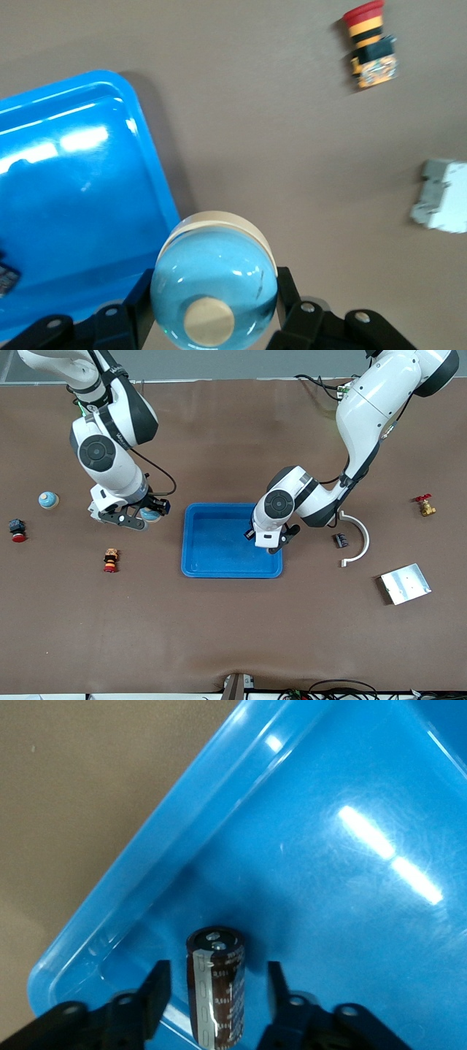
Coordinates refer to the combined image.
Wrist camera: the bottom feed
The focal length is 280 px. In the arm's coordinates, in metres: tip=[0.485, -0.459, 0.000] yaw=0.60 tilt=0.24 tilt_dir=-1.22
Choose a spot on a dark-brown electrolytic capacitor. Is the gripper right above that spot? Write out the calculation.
Dark-brown electrolytic capacitor: at (216, 992)
Spot straight below the gripper: (218, 985)
Gap right in the image ≈ 0.003 m
Gap up in the image ≈ 0.016 m (as if seen from straight overhead; perspective puts the point's pixel below the landing spot)
Image right, in the arm's axes = (cos(yaw), sin(yaw)) = (cos(0.60), sin(0.60)) = (0.825, 0.565)
Image up, in the arm's axes = (-sin(yaw), cos(yaw)) = (-0.565, 0.825)
Move = gap right × image right + gap up × image up = 0.003 × (0.825, 0.565) + 0.016 × (-0.565, 0.825) = (-0.007, 0.015) m
Target = tip + move = (0.485, -0.459) + (-0.007, 0.015) = (0.478, -0.444) m
Distance to move = √((-0.007)² + 0.015²) = 0.017 m
Lined up (within 0.02 m)? 0.017 < 0.02, so yes
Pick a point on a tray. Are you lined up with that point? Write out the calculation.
Tray: at (350, 846)
Spot straight below the gripper: (218, 985)
Gap right in the image ≈ 0.067 m
Gap up in the image ≈ 0.082 m
Image right, in the arm's axes = (cos(yaw), sin(yaw)) = (cos(0.60), sin(0.60)) = (0.825, 0.565)
Image up, in the arm's axes = (-sin(yaw), cos(yaw)) = (-0.565, 0.825)
Move = gap right × image right + gap up × image up = 0.067 × (0.825, 0.565) + 0.082 × (-0.565, 0.825) = (0.009, 0.106) m
Target = tip + move = (0.485, -0.459) + (0.009, 0.106) = (0.494, -0.353) m
Distance to move = √(0.009² + 0.106²) = 0.106 m
Lined up (within 0.02 m)? 0.106 ≥ 0.02, so no
